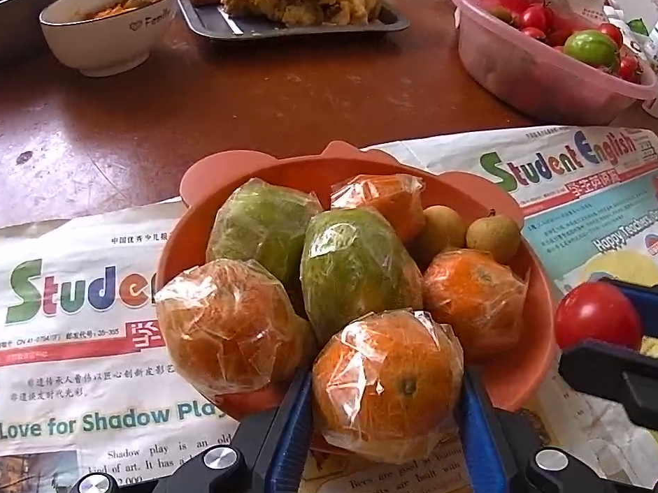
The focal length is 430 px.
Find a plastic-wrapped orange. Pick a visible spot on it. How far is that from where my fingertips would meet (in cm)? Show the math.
Where the fingertips would meet: pixel (382, 389), depth ~ 13.1 cm
Plastic-wrapped orange: pixel (389, 373), depth ~ 9.8 cm
Forward = object depth - fingertip depth = 9.8 - 13.1 = -3.3 cm
Right of the fingertips ~ 0.2 cm
Down from the fingertips ~ -1.2 cm
Distance = sqrt(forward**2 + right**2 + down**2) = sqrt((-3.3)**2 + 0.2**2 + (-1.2)**2) = 3.5 cm
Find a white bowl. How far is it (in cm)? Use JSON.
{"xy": [110, 45], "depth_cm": 22.1}
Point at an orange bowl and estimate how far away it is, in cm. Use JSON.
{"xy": [514, 373], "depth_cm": 15.8}
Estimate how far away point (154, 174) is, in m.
0.204
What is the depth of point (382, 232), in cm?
14.0
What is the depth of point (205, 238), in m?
0.160
